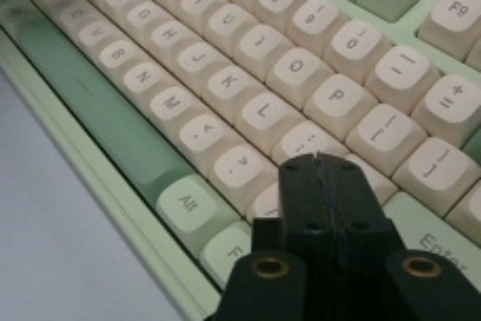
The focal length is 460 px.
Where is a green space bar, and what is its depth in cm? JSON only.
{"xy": [146, 159], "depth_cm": 14.9}
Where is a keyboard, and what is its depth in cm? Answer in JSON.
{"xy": [243, 41], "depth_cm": 16.5}
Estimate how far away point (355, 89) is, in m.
0.14
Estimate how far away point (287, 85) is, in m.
0.15
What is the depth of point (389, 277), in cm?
6.5
